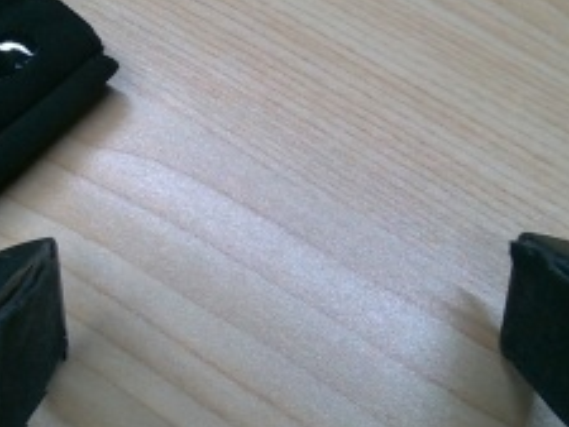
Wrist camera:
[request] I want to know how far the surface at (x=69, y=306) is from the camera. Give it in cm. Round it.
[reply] 10 cm
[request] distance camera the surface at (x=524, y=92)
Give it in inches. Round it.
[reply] 6 in
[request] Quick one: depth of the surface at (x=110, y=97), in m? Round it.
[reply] 0.13 m
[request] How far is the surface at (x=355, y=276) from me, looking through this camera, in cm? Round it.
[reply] 11 cm
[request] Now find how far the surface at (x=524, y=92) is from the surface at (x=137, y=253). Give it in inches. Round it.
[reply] 4 in
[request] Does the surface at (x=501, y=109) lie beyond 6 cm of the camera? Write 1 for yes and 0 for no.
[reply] 1
